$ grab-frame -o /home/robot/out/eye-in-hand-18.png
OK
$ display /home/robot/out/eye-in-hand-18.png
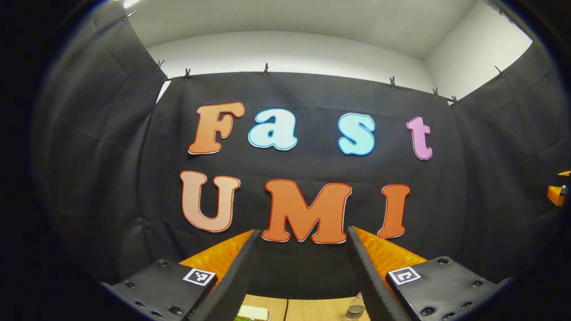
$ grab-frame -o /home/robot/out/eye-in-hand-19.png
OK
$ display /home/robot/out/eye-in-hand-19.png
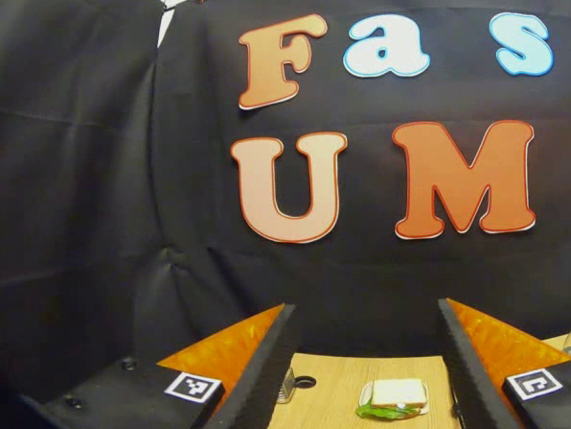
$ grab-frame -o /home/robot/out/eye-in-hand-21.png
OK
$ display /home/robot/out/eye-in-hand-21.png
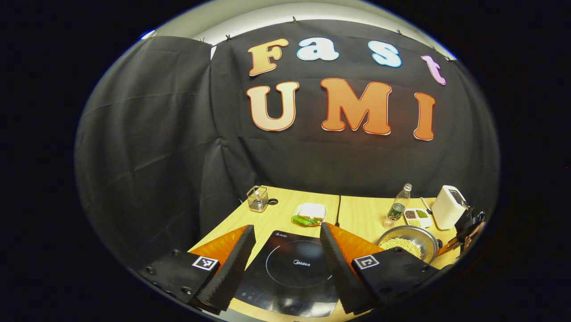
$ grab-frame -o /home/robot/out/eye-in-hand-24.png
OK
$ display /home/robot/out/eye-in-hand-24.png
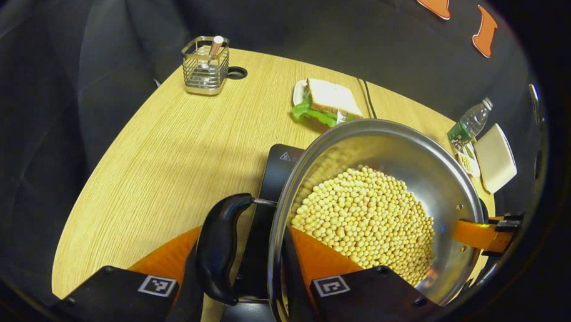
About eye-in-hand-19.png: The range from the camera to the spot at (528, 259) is 57cm.
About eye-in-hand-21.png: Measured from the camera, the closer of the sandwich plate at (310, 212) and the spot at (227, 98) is the sandwich plate at (310, 212).
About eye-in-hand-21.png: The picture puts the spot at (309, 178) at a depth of 83cm.
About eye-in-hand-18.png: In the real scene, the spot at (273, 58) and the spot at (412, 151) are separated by 150cm, point to point.
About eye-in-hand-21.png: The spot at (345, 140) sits 64cm from the camera.
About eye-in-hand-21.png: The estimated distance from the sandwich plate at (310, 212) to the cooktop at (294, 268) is 29cm.
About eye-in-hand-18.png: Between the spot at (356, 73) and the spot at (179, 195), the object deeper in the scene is the spot at (356, 73).
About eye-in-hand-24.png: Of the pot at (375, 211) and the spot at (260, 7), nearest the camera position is the pot at (375, 211).
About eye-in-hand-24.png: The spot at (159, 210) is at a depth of 22cm.
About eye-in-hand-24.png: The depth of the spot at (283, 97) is 41cm.
